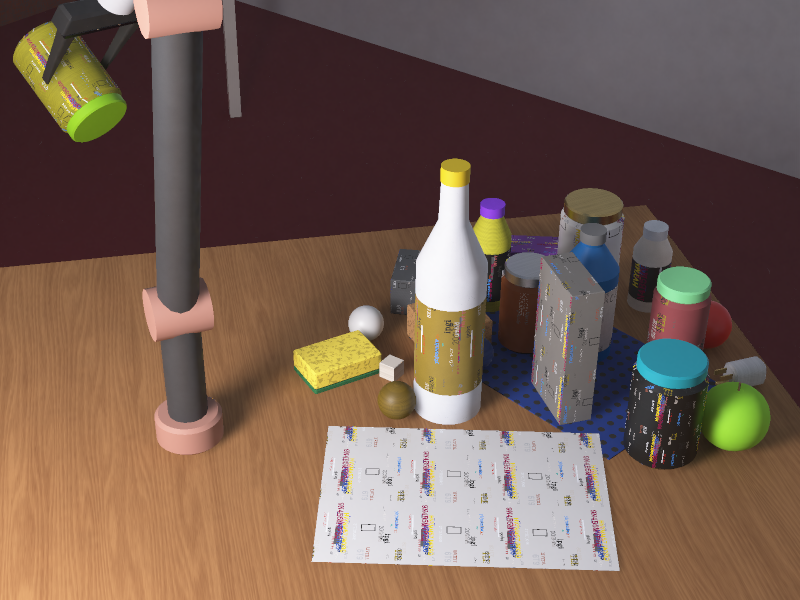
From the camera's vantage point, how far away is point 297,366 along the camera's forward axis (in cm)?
152.6

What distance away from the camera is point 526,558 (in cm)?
128.1

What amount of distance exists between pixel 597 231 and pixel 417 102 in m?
2.884

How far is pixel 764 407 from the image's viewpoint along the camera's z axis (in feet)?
4.572

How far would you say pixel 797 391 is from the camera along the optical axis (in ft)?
9.877

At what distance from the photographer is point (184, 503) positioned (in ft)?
4.411

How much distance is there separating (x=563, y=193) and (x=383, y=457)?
2485 millimetres

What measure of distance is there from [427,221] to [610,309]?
2.147 meters

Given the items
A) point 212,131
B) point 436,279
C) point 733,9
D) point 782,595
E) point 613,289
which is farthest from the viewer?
point 212,131

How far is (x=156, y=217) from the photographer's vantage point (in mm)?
1233

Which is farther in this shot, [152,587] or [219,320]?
[219,320]

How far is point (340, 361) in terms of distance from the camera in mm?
1506

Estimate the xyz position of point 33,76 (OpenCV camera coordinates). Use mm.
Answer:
(-462, -282, 1663)

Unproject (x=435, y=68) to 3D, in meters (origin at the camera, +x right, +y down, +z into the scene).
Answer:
(0.122, -0.799, 4.547)

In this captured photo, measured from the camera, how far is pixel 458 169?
1318 millimetres

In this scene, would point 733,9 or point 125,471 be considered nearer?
point 125,471

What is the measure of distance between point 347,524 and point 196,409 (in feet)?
0.689
